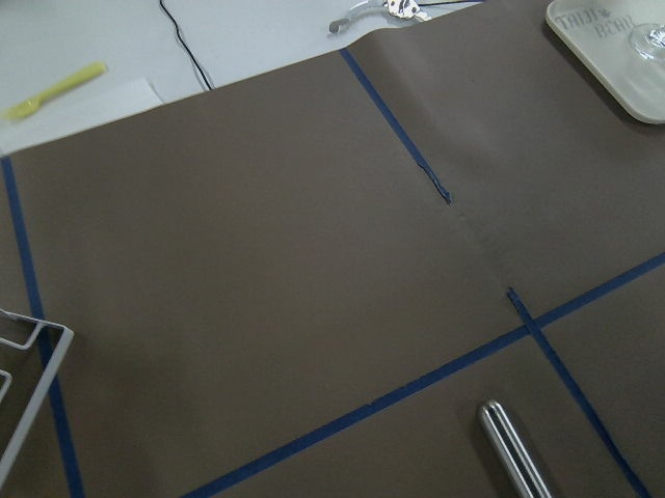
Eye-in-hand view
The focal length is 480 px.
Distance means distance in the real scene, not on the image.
| pixel (565, 229) → pixel (16, 183) length | 56.0 cm |
| camera-to-pixel (371, 396) distance | 41.2 cm |
| pixel (120, 146) range from camera | 51.3 cm |
